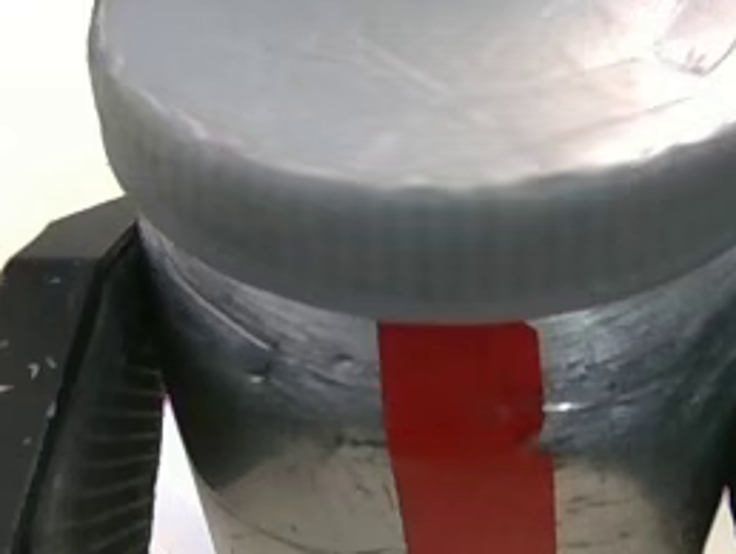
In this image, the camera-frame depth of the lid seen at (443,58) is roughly 7cm.
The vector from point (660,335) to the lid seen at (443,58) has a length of 2cm.
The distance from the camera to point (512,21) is 7cm.
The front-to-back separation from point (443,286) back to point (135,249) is 2cm.
